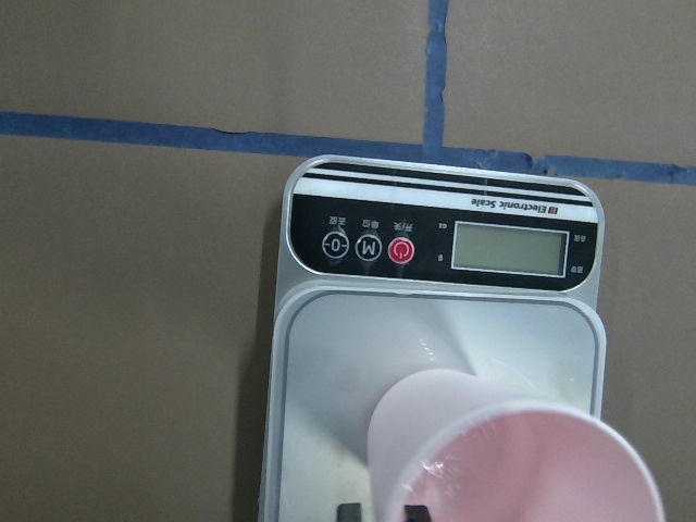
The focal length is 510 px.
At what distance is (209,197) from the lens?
0.232 meters

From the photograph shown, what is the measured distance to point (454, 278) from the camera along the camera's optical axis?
226mm

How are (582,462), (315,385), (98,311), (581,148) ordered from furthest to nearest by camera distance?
1. (581,148)
2. (98,311)
3. (315,385)
4. (582,462)

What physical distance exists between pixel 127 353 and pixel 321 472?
0.103 m

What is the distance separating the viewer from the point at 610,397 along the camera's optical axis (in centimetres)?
26.0

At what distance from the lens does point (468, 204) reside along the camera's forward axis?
8.85 inches

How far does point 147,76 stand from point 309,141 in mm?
77

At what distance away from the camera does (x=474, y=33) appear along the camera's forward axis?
0.795ft

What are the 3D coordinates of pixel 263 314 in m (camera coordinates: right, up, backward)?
(-0.040, -0.024, -0.237)

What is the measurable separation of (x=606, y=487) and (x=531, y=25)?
0.206 metres

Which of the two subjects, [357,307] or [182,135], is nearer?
[357,307]

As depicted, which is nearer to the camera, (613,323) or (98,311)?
(98,311)

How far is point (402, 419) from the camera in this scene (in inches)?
6.98

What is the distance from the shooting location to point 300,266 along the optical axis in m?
0.219

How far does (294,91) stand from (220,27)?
43 mm

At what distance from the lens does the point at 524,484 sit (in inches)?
7.50

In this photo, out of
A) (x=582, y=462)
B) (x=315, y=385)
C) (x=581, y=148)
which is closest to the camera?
(x=582, y=462)

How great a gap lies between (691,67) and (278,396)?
10.26 inches

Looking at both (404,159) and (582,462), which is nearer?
(582,462)

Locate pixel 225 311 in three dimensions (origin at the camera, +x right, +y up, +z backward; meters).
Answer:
(-0.057, -0.022, -0.235)

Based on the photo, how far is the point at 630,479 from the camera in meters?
0.155

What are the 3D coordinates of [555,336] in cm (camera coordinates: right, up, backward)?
(8.9, -3.1, -21.9)

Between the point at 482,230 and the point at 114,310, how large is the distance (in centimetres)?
17.0
